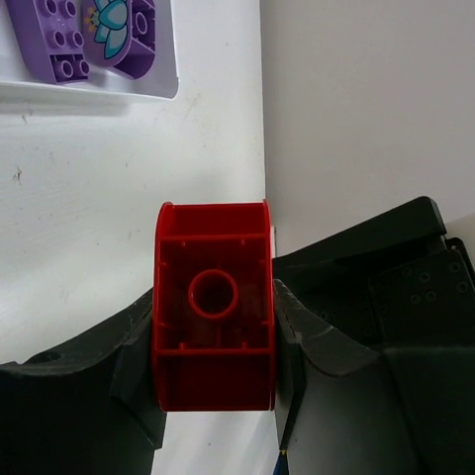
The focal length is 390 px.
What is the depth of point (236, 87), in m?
0.572
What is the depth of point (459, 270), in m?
0.180
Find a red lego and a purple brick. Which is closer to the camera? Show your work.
Red lego: pixel (223, 380), depth ≈ 10.9 cm
Purple brick: pixel (50, 40), depth ≈ 21.3 cm
Compare the depths: 10.9 < 21.3
Closer: red lego
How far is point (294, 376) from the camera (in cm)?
7.9
